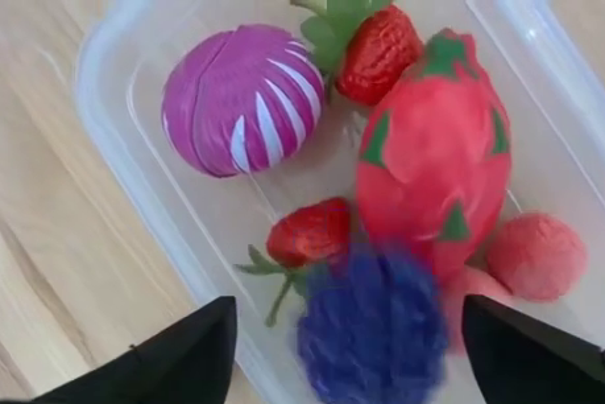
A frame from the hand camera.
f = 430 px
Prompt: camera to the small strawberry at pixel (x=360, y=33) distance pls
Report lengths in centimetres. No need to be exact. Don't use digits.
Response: thirteen centimetres

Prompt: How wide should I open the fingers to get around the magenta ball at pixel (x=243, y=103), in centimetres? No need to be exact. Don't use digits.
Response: five centimetres

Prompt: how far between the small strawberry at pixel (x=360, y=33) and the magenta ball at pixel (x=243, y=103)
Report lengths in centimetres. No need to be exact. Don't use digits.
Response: four centimetres

